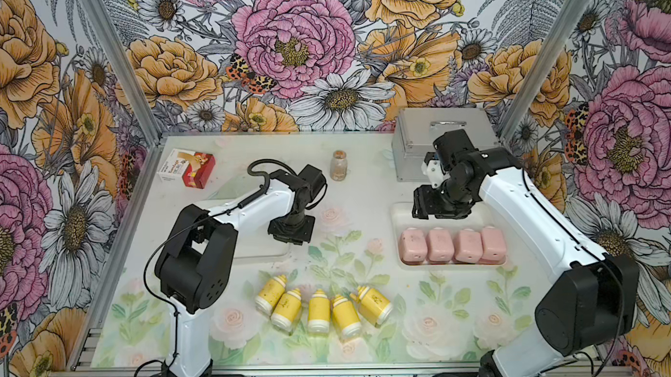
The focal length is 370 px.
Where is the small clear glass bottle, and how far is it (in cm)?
(339, 160), 105.5 cm
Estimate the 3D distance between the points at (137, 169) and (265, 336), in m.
0.701
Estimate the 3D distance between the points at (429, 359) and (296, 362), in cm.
29.0
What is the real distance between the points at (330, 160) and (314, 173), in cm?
29.0
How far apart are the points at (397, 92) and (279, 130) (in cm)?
41.4
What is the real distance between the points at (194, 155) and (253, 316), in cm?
51.9
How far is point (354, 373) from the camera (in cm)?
79.0
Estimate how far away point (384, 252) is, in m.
0.966
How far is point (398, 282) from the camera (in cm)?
91.7
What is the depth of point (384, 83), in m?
1.123
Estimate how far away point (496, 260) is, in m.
0.906
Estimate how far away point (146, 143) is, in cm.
123.5
